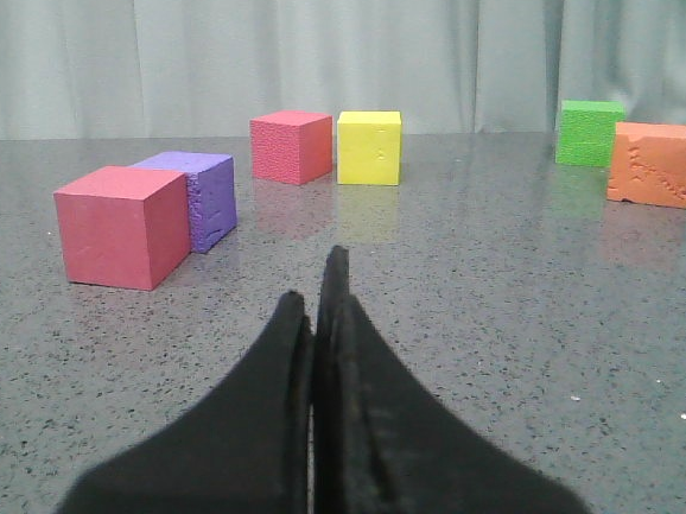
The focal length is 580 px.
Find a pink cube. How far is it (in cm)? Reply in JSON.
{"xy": [122, 216], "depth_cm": 35.1}
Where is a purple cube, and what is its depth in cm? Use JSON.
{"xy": [211, 205], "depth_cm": 42.3}
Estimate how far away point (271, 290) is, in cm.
36.4
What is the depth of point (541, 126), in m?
0.794
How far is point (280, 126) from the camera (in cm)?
56.2
